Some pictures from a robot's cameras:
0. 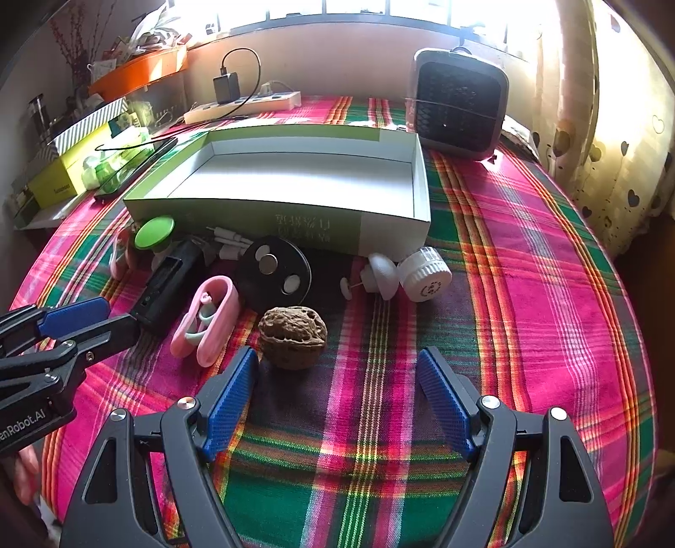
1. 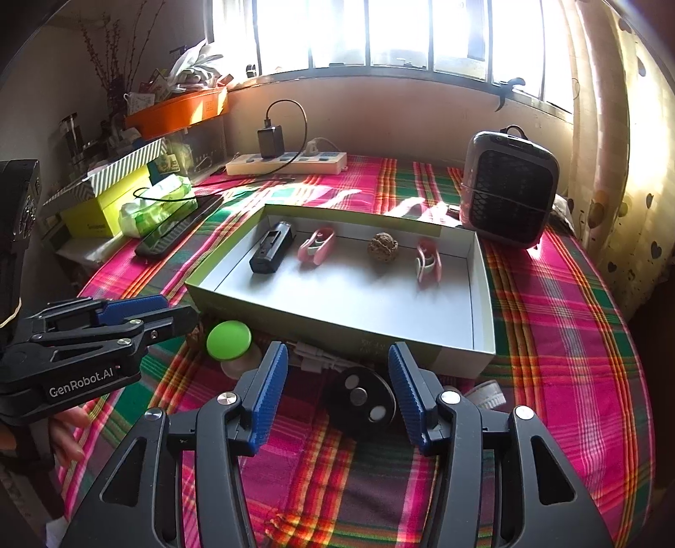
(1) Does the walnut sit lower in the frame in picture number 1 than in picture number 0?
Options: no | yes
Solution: no
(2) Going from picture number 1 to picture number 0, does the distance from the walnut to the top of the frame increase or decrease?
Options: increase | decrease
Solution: increase
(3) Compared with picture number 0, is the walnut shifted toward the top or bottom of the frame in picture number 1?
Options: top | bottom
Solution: top
